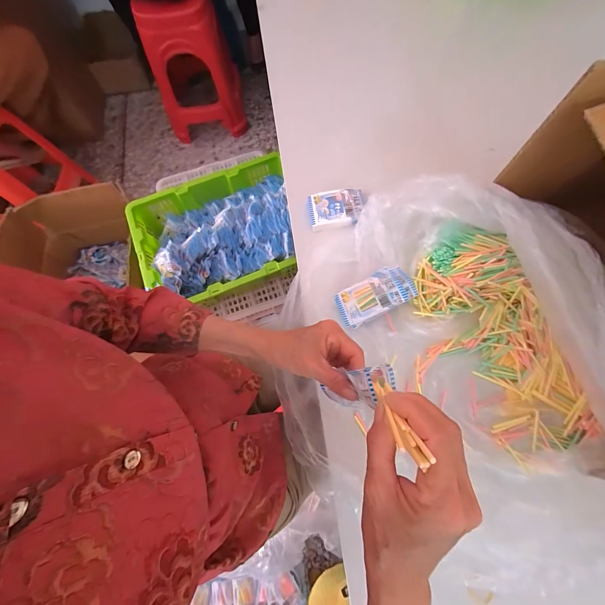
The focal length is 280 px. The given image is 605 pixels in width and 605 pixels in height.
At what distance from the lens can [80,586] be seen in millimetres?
176

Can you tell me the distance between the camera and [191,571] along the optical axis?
22.8 centimetres

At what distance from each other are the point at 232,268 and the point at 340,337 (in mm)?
479

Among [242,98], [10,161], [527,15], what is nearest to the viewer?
[527,15]

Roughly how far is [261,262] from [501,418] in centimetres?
58.5

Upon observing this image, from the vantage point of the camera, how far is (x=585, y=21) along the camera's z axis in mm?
685

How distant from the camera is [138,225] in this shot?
765mm

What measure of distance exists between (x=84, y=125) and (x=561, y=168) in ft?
6.279

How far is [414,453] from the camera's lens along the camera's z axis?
0.592ft

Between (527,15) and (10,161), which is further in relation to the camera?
(10,161)

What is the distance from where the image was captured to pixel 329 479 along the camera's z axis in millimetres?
377

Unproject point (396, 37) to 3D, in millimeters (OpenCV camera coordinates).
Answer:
(334, -943, 988)

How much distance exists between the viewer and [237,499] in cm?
38.4

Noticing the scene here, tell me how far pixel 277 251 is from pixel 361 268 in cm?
29.4

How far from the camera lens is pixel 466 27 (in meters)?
0.807

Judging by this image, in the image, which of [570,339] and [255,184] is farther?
[255,184]

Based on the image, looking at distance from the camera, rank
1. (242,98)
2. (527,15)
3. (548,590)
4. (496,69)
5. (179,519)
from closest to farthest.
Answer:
(179,519) → (548,590) → (527,15) → (496,69) → (242,98)

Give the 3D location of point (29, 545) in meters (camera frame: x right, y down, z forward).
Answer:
(-0.162, 0.144, 0.165)

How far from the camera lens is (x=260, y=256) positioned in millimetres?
735

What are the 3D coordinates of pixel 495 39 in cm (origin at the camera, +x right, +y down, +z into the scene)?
(55.0, -74.9, 79.0)

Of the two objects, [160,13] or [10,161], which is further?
[10,161]

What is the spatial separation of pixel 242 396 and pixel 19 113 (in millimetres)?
1438

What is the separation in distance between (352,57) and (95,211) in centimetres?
115.3
